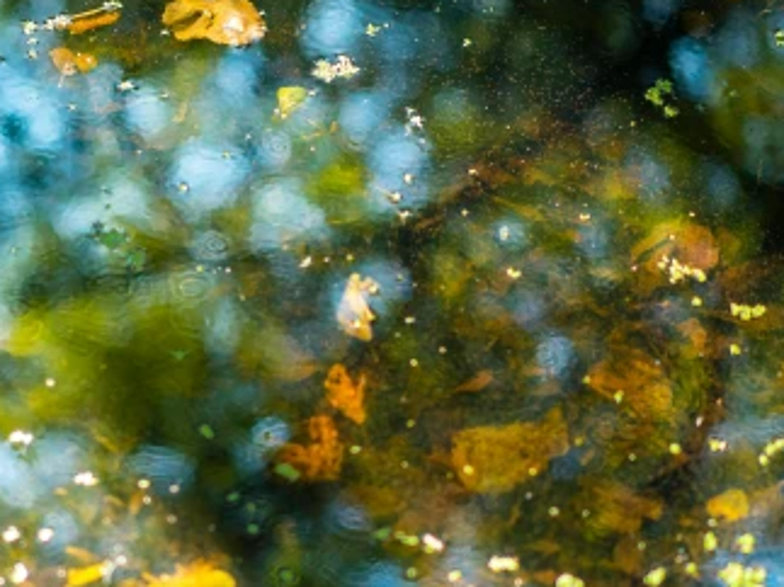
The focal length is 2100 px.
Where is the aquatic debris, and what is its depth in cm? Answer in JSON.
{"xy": [508, 452], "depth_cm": 112.1}
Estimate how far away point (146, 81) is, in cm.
128.1
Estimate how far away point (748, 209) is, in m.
1.231
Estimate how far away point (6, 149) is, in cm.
124.6
